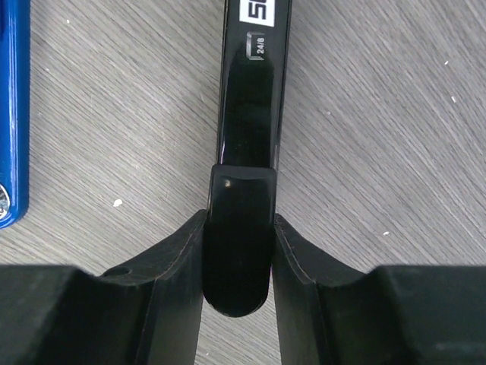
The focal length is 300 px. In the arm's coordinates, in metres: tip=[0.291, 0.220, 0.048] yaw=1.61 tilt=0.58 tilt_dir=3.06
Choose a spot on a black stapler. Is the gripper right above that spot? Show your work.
Black stapler: at (250, 114)
Going straight down, the gripper lands at: (238, 218)
Gap right in the picture ≈ 0.003 m
Gap up in the picture ≈ 0.052 m
Picture right, in the arm's axes = (cos(yaw), sin(yaw)) = (cos(1.61), sin(1.61)) = (-0.039, 0.999)
Picture up, in the arm's axes = (-sin(yaw), cos(yaw)) = (-0.999, -0.039)
Move = gap right * picture right + gap up * picture up = 0.003 * (-0.039, 0.999) + 0.052 * (-0.999, -0.039) = (-0.052, 0.001) m
Target = tip + move = (0.291, 0.220) + (-0.052, 0.001) = (0.239, 0.221) m
Length of the move = sqrt((-0.052)^2 + 0.001^2) = 0.052 m
Lined up (within 0.02 m)? 0.052 >= 0.02, so no
